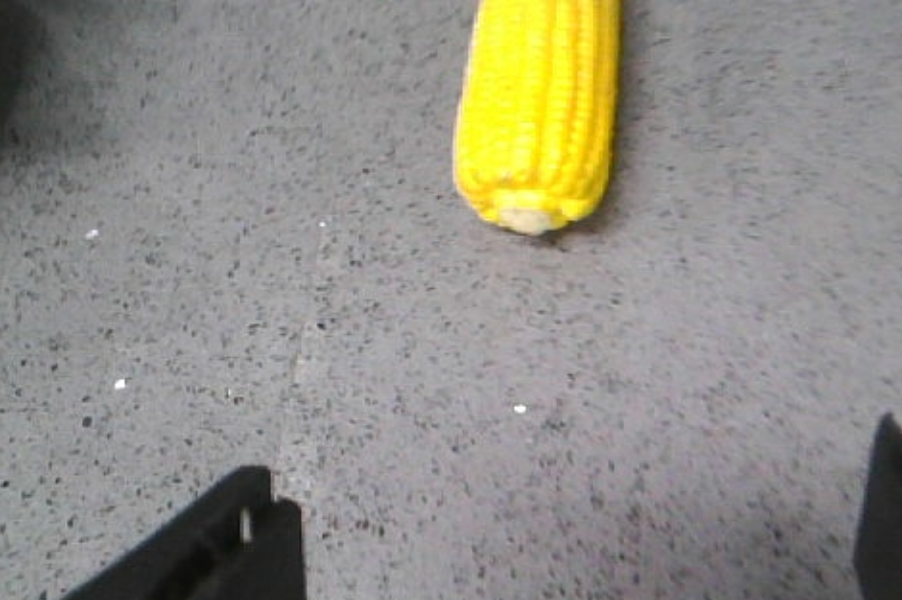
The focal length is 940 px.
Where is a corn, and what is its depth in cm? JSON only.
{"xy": [534, 119], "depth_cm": 29.6}
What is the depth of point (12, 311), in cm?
31.7
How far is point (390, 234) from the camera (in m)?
0.328
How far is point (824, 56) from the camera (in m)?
0.360
